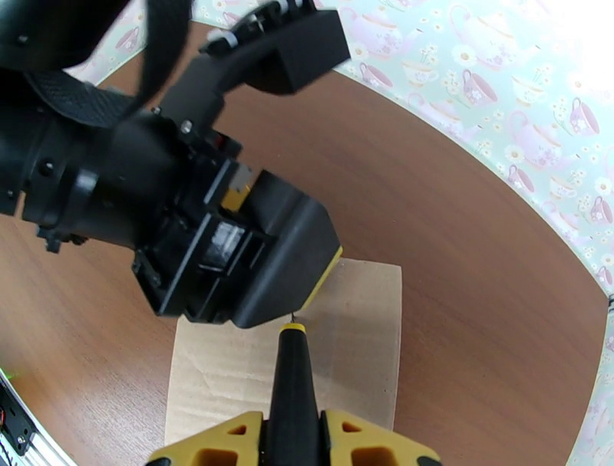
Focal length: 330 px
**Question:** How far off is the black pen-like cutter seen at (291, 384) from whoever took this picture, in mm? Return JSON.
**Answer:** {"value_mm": 84}

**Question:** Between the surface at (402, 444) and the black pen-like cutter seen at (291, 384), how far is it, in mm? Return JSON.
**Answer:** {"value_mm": 35}

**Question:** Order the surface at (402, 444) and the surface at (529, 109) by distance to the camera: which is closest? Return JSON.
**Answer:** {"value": "surface at (402, 444)"}

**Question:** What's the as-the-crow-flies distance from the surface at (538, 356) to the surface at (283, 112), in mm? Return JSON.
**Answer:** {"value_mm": 530}

